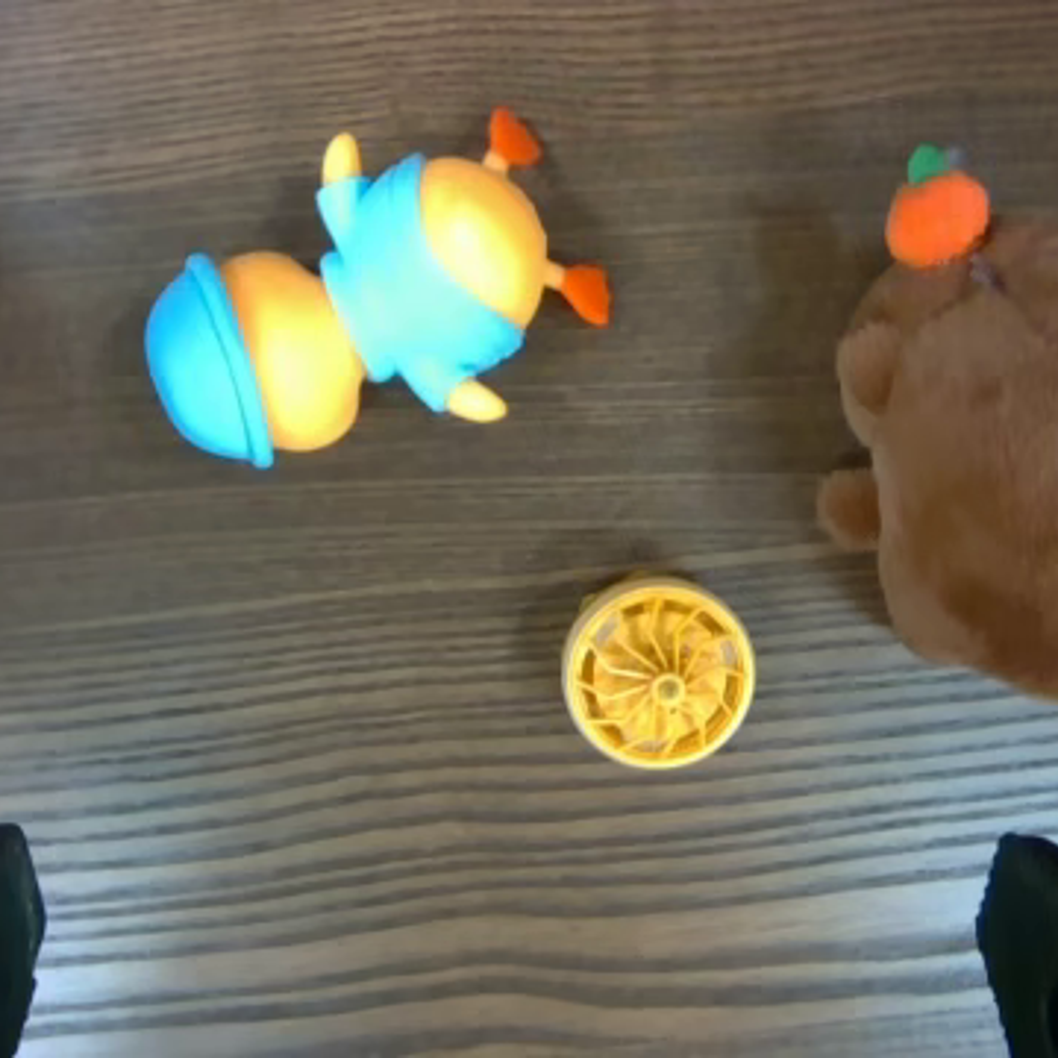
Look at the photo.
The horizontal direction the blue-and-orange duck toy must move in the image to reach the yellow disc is right.
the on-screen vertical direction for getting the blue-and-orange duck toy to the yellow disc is down
